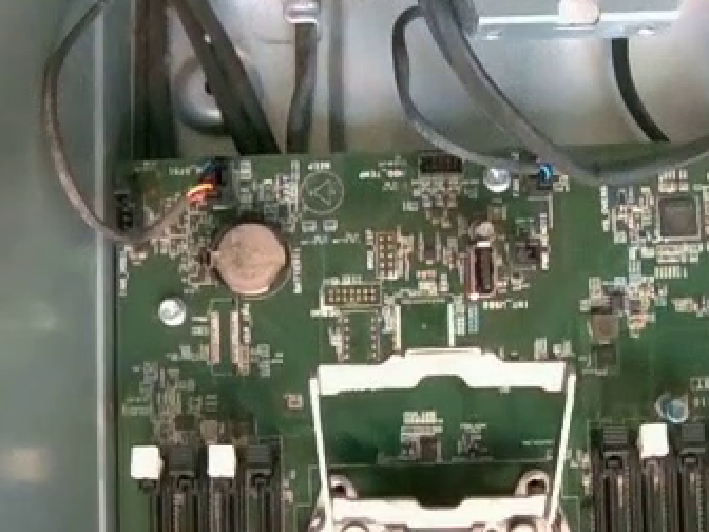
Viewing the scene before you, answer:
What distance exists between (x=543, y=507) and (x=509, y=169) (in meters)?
0.094

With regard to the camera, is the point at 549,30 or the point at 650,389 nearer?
the point at 549,30

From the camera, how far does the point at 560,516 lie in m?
0.230

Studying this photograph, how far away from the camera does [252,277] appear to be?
237 mm

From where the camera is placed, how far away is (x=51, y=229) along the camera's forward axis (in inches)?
8.30

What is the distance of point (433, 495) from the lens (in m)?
0.236

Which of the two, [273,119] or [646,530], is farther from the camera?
[273,119]

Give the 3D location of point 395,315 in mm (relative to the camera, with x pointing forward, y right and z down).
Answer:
(240, 12, 14)

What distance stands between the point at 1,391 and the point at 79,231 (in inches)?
2.23

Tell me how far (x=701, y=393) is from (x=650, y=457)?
0.027m

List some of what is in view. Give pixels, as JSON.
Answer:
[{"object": "cpu cover", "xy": [444, 362]}]

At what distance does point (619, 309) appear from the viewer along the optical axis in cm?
23.4

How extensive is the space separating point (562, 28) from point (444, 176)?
0.268 feet

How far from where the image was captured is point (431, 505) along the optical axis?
9.16 inches

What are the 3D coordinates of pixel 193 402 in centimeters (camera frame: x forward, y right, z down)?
(24.2, -4.6, 3.9)

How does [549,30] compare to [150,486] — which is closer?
[549,30]

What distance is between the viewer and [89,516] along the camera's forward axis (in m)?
0.228

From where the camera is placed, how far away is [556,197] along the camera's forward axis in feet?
0.783
